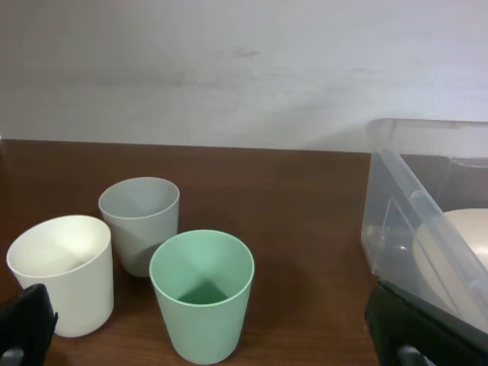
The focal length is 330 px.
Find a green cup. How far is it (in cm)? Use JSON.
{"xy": [202, 267], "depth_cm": 28.7}
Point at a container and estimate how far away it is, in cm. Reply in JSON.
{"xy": [450, 166], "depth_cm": 34.5}
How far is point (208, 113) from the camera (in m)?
0.615
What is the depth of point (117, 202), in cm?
33.8
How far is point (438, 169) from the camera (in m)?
0.348
